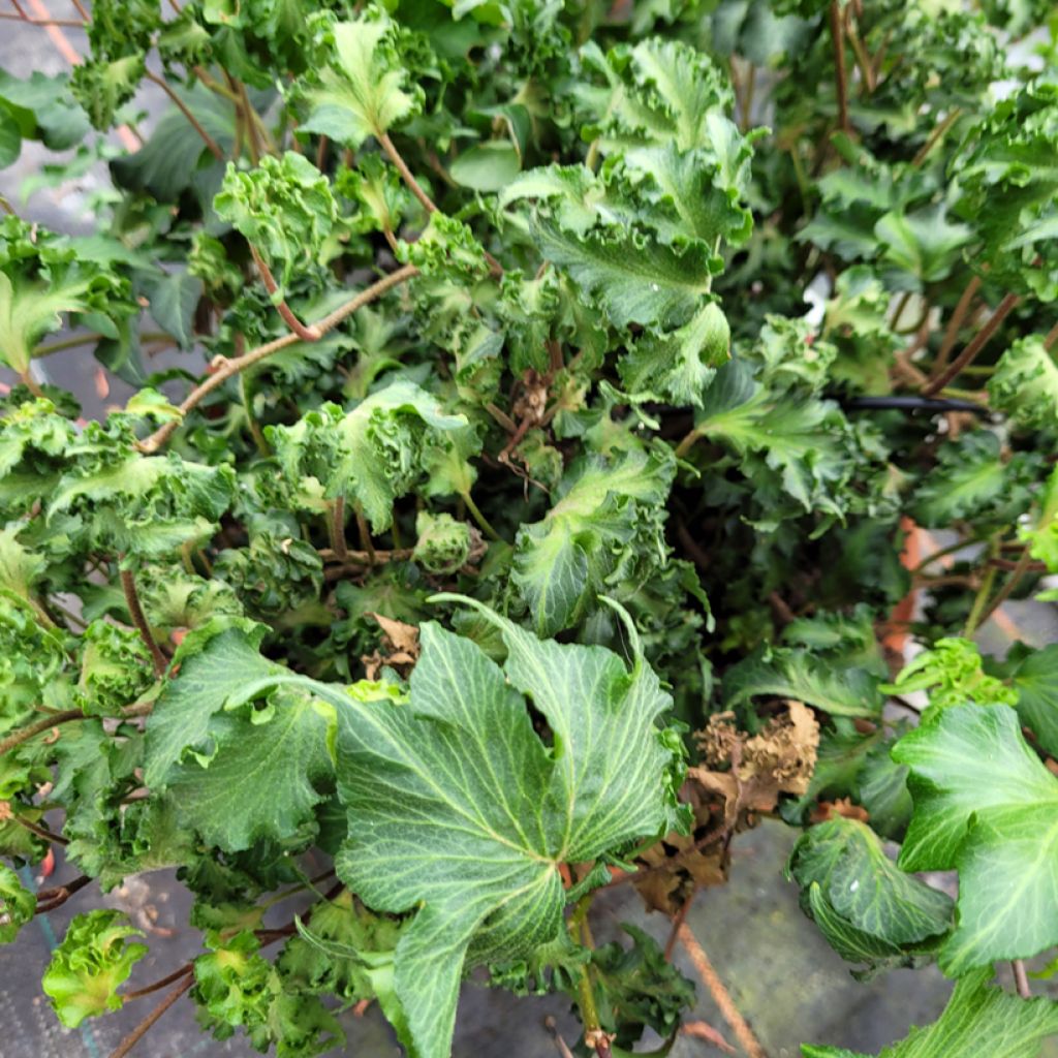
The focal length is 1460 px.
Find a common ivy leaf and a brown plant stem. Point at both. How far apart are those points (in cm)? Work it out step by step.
Common ivy leaf: at (593, 537), depth ≈ 40.7 cm
Brown plant stem: at (268, 349), depth ≈ 43.1 cm
Gap in the image plane ≈ 11.0 cm
Depth gap = 43.1 − 40.7 = 2.4 cm
Distance = √(gap in the image plane² + depth gap²) = √(11.0² + 2.4²) = 11.3 cm
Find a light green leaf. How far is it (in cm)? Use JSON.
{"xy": [370, 446], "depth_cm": 39.0}
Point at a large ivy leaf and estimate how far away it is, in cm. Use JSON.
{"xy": [865, 893], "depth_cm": 42.1}
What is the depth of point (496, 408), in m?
0.464
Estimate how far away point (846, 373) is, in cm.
52.3
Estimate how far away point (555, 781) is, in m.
0.360
